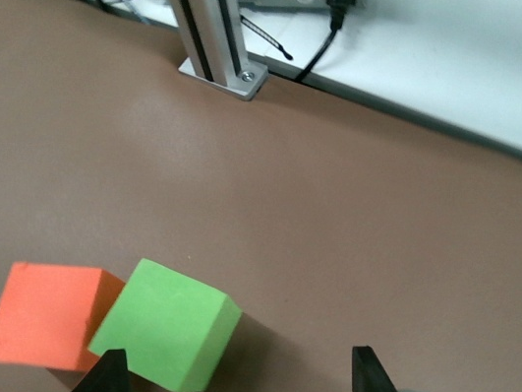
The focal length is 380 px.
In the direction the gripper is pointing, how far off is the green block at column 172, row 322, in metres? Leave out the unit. 0.051
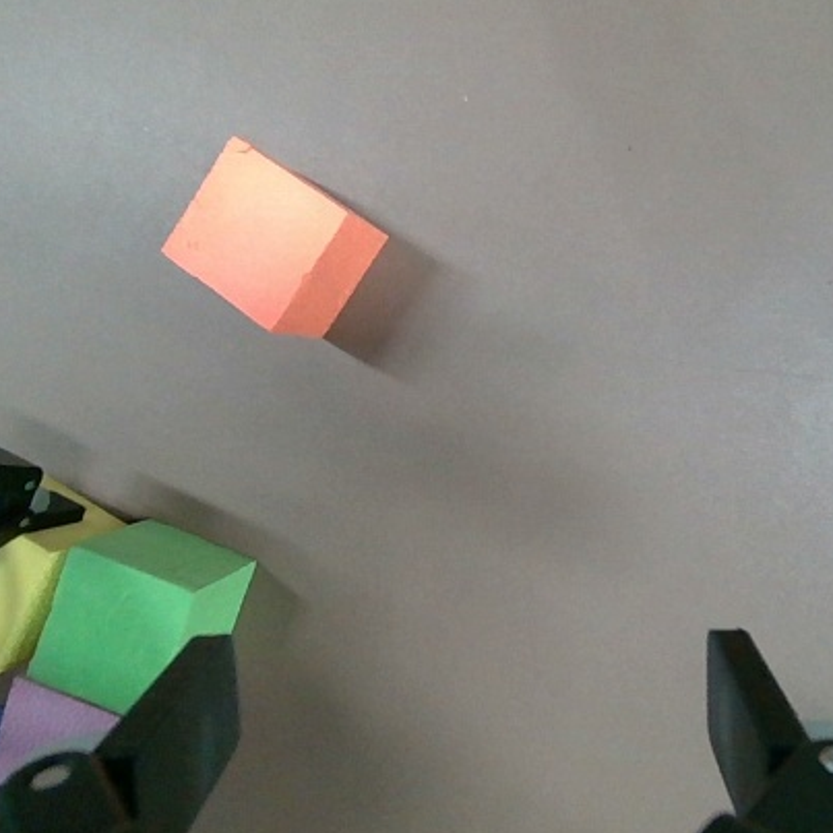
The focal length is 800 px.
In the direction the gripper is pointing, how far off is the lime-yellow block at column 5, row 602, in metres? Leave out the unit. 0.173
